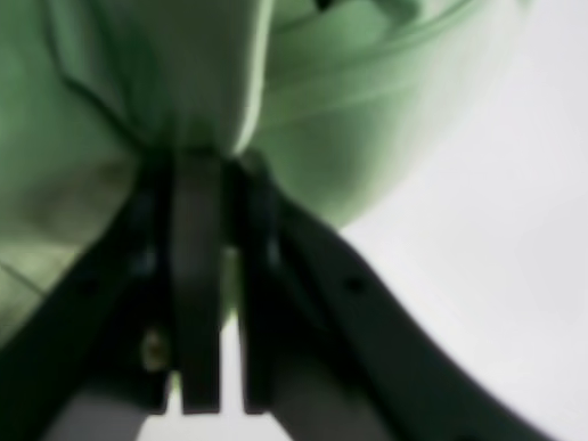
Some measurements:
How far do you reckon the surface at column 360, row 356 is from the surface at column 111, row 296 in centimetres? A rough figure will do. 3 cm.
Would you say the surface at column 360, row 356 lies more than 10 cm from where the camera is? No.
How far does the surface at column 423, row 362 lie from the point of view of this shot in centimetres? A rough figure will do. 7 cm.
how far away is the surface at column 415, row 398 from the surface at column 16, row 354
(in centimetres) A rough figure will do. 4 cm.
